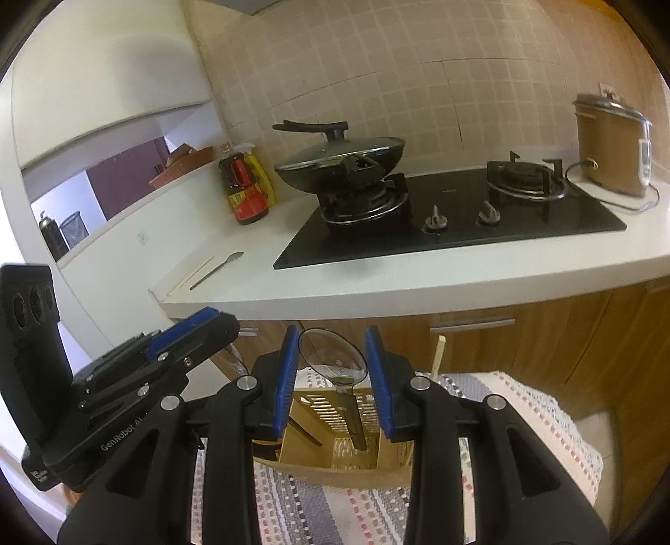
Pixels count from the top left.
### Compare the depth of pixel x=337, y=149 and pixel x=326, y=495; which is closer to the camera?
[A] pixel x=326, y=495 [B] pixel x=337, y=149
[A]

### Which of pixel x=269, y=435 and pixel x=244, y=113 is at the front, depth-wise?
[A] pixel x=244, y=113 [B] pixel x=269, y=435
[B]

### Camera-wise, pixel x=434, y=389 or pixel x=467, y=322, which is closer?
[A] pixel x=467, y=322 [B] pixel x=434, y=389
[B]

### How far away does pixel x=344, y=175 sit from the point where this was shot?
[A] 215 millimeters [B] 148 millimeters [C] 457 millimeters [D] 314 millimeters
[C]

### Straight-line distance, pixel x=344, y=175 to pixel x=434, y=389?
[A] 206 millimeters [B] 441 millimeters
[B]

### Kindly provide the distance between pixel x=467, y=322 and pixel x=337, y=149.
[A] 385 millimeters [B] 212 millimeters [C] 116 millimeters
[A]

